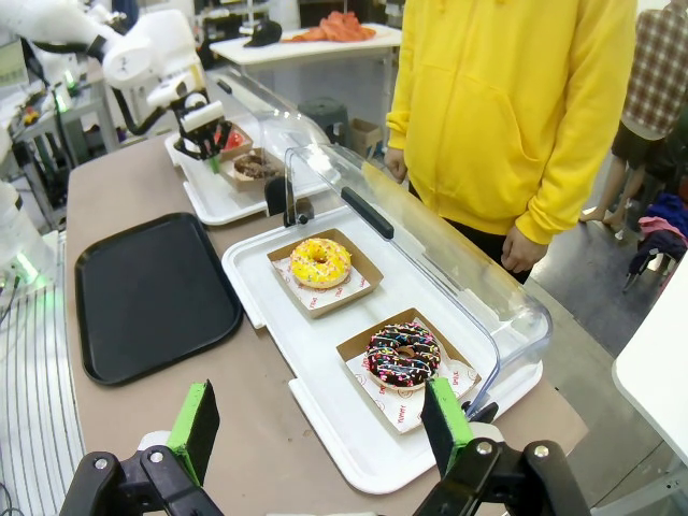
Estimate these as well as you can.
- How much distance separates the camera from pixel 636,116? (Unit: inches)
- around 60.9 in
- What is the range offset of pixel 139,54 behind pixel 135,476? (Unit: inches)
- around 18.3 in
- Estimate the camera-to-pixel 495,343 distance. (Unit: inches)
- around 12.8 in
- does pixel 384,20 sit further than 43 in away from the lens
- yep
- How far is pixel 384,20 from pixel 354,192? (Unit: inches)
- around 116.0 in
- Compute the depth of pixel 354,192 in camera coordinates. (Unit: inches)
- around 17.7 in
